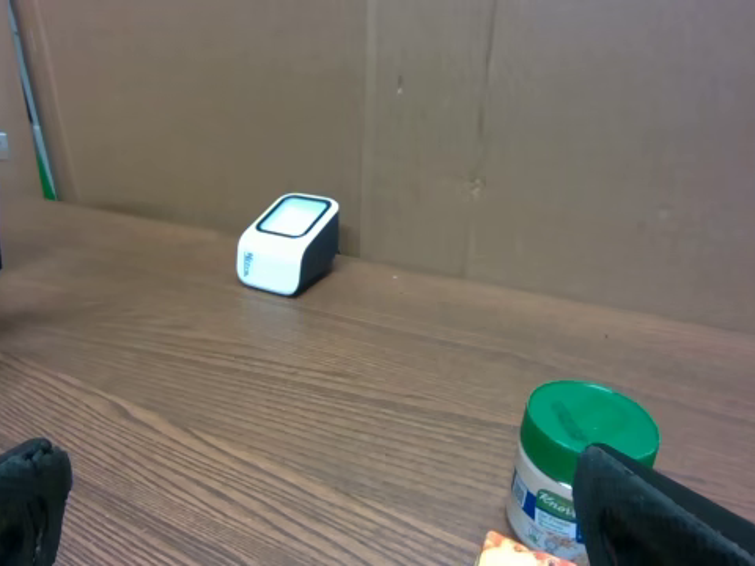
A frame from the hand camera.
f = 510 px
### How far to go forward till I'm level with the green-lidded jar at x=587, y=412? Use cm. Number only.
15.1

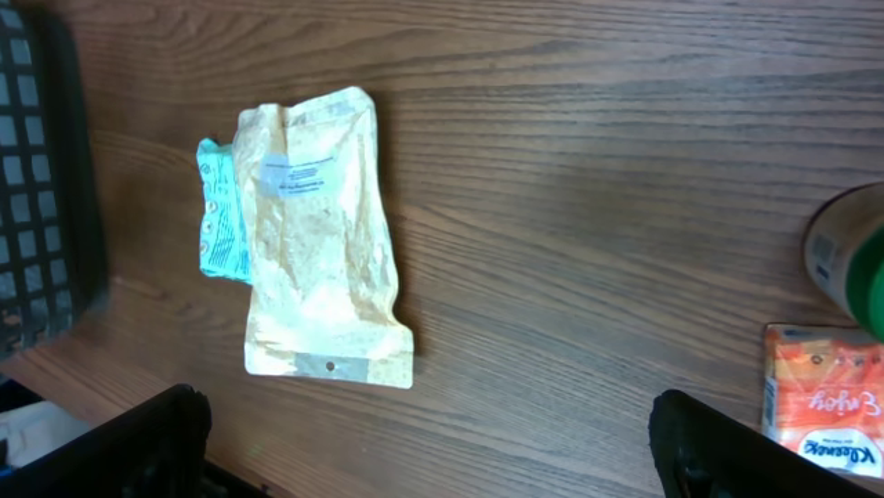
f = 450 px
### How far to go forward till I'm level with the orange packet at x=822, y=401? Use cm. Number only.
10.8

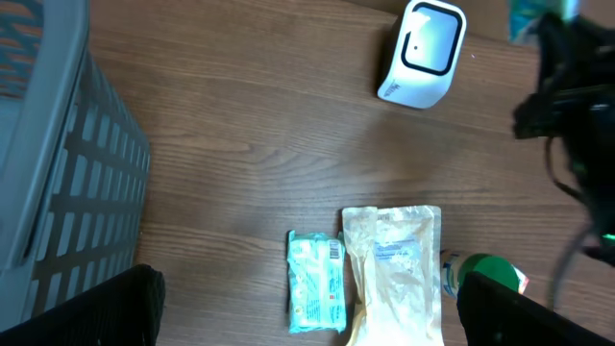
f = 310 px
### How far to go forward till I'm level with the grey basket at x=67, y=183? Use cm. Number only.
8.8

